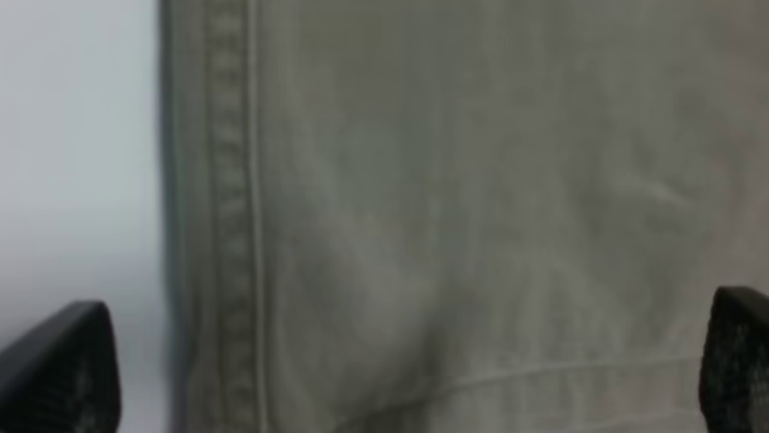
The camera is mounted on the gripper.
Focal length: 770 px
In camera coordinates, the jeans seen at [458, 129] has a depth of 16.1 centimeters.
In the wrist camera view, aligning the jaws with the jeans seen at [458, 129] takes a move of 1.4 centimeters to the right and 1.6 centimeters up.
